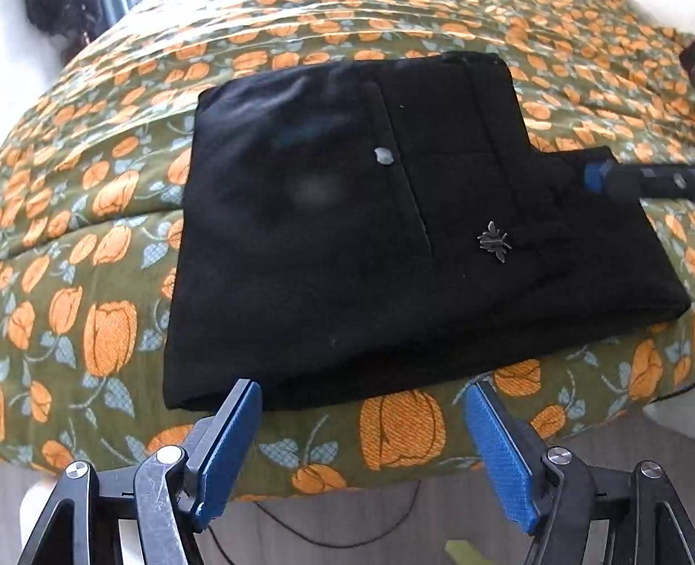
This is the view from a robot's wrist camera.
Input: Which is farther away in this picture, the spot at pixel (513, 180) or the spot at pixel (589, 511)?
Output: the spot at pixel (513, 180)
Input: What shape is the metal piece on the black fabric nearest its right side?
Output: Like a winged insect
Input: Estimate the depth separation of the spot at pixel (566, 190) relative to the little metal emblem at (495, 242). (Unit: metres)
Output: 0.044 metres
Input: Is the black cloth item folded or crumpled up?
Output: It is folded and lying fairly flat.
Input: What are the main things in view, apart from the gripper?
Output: Dark garment, patterned bedding, cable, floor
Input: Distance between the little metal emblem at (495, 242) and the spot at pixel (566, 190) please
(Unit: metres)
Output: 0.109 metres
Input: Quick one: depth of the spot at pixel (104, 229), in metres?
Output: 0.224 metres
